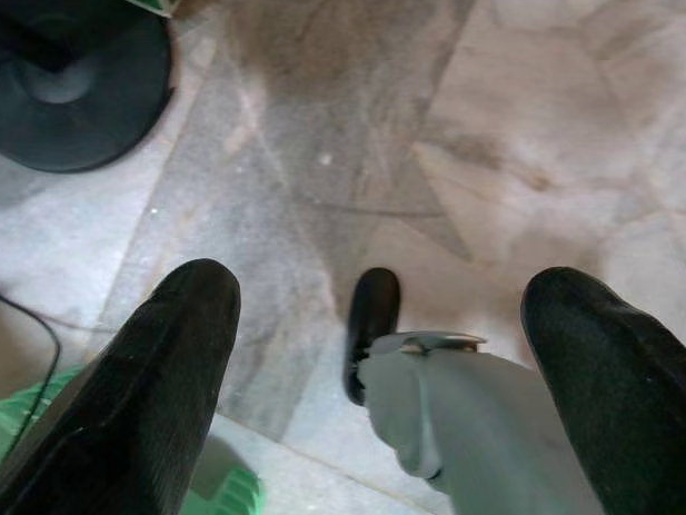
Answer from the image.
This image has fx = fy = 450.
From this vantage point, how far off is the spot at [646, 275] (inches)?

26.1in.

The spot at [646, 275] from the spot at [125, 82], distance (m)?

0.801m.

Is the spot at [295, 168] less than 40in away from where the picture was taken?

Yes.

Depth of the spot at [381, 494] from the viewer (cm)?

66.2cm.

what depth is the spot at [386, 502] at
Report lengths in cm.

66.2cm.

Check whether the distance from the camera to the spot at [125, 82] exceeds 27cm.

Yes.

